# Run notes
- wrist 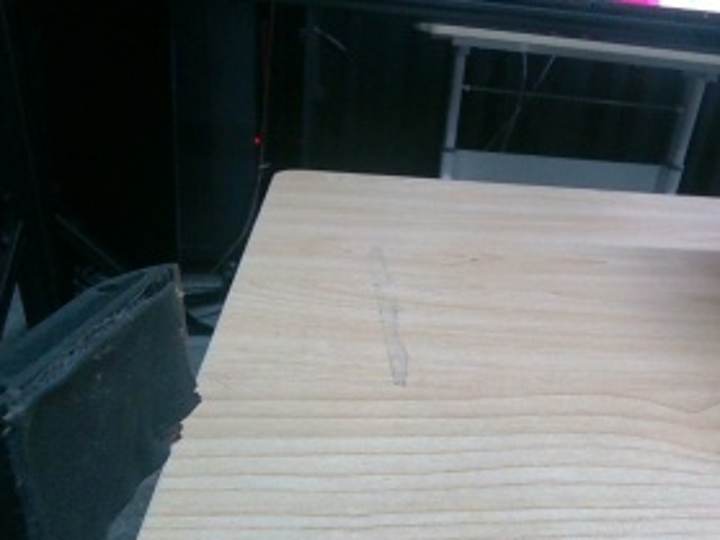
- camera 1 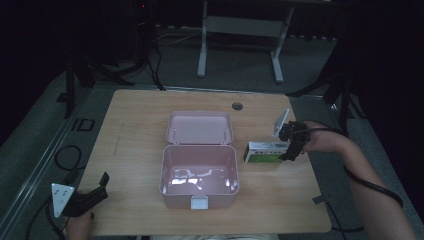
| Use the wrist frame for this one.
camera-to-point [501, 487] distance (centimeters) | 18.0 |
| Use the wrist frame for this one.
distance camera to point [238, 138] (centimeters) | 129.4 |
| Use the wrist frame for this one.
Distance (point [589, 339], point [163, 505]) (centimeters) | 20.1 |
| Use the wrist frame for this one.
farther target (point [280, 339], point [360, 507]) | point [280, 339] |
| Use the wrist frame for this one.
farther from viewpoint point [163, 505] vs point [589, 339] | point [589, 339] |
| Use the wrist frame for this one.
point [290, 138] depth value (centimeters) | 131.5 |
